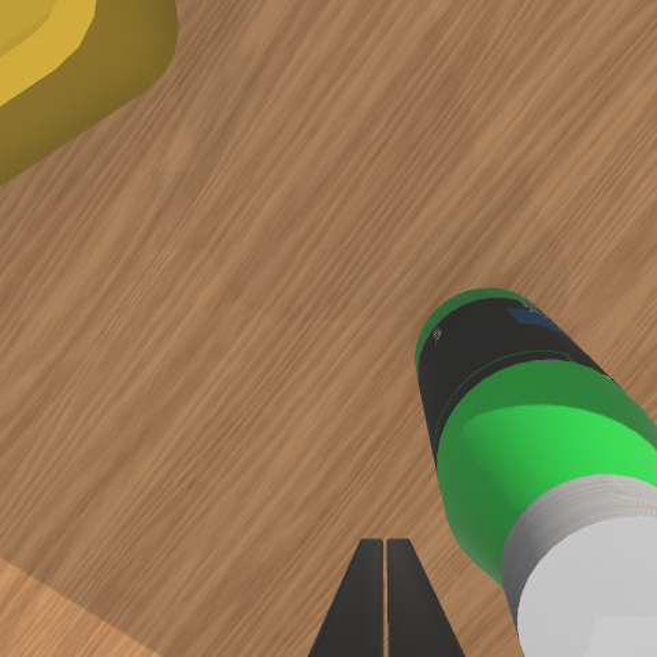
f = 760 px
- distance gripper fingertips→the bottle? Round it.
- About 4 cm.
- Find the gripper displacement, left-right and up-down in the camera view, that aligns it with the spot at (166, 576). Round it.
- Left: 7 cm / down: 7 cm.
- image from the wrist: is it up or down to get on the spot at (54, 340)
- Up.
